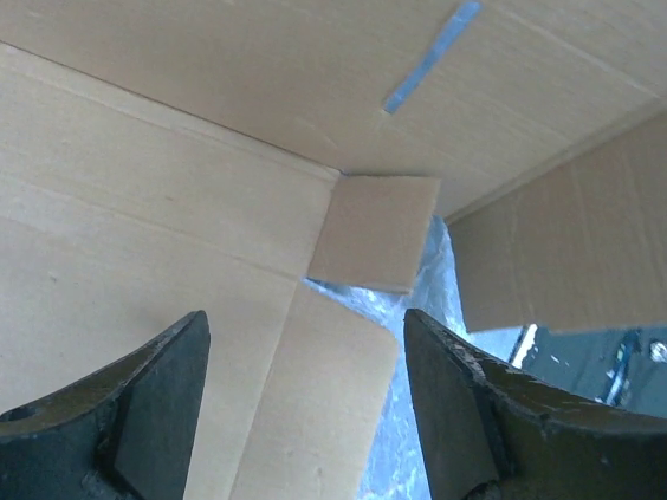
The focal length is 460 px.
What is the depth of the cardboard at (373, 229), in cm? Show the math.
Actual size ≈ 5.4 cm
Opposite edges: (359, 285), (387, 177)
Size in pixels = √((387 − 359)² + (285 − 177)²) = 112 px
Depth = focal length × actual size / size in pixels = 460 × 5.4 / 112 = 22.2 cm
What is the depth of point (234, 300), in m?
0.23
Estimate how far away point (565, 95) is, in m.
0.14
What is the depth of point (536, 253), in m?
0.19
